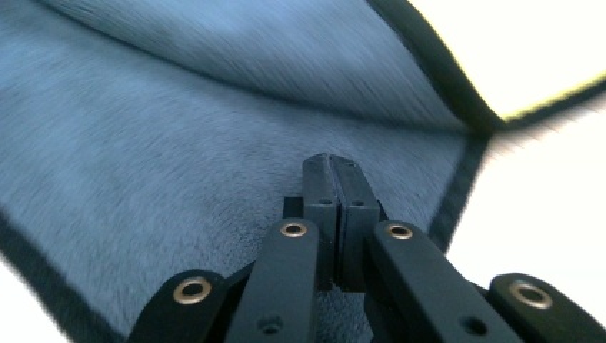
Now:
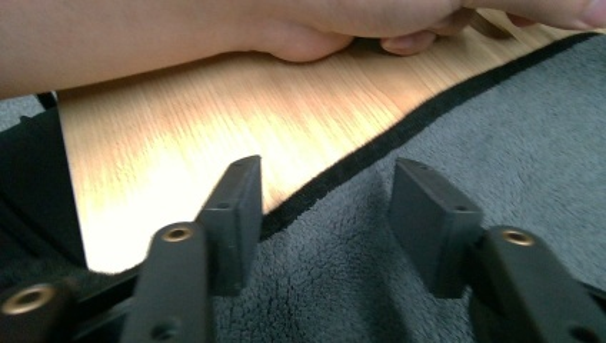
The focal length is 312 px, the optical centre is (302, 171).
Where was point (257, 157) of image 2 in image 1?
on the gripper
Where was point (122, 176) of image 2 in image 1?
out of view
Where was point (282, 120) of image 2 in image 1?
out of view
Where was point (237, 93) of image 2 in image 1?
out of view
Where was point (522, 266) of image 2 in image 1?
on the gripper
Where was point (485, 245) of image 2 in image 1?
on the gripper
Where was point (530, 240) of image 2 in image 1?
on the gripper
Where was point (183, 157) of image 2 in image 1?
out of view
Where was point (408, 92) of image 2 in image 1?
out of view
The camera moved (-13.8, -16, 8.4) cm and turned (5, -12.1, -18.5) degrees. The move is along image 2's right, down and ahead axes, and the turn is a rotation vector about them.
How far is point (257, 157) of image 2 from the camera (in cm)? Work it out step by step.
In image 1: it moves with the camera, so can't triangulate
Depth ≈ 9.7 cm
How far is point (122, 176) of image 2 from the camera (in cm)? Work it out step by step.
In image 1: out of view, so can't triangulate
Depth ≈ 12.0 cm
